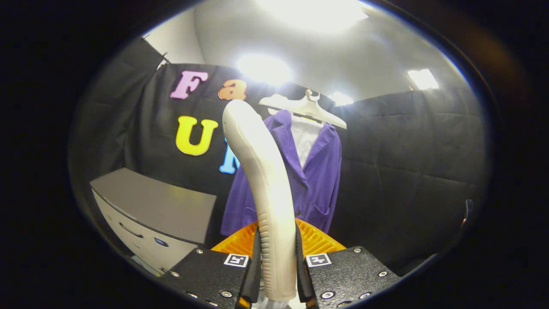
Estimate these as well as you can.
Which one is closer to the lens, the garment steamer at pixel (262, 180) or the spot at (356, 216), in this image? The garment steamer at pixel (262, 180)
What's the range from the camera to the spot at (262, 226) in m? About 0.102 m
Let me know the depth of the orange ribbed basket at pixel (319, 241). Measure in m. About 0.087 m
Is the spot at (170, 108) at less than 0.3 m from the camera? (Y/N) N
